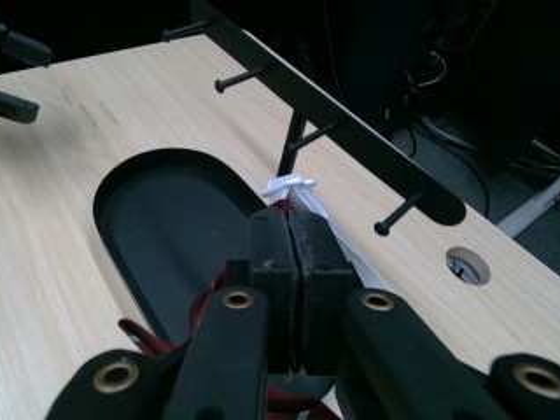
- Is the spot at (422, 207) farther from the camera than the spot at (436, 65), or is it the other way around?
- The spot at (436, 65)
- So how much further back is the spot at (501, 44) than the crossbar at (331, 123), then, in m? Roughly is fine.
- 1.28 metres
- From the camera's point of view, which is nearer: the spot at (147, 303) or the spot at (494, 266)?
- The spot at (147, 303)
